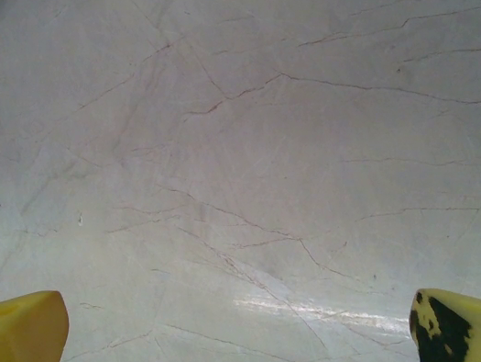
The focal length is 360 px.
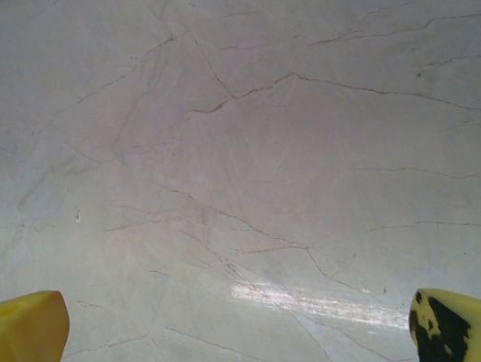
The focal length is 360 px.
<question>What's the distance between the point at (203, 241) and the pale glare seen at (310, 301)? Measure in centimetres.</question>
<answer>7.1cm or so.</answer>
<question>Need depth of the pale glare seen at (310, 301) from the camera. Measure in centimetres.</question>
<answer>It's 18.5cm away.</answer>
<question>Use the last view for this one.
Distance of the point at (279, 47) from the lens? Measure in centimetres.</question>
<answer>17.9cm or so.</answer>
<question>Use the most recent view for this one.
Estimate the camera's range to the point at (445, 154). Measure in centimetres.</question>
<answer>14.6cm or so.</answer>
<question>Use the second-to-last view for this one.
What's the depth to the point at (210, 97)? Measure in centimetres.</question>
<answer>It's about 21.2cm away.</answer>
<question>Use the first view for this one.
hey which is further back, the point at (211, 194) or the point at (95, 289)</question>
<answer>The point at (95, 289) is deeper.</answer>
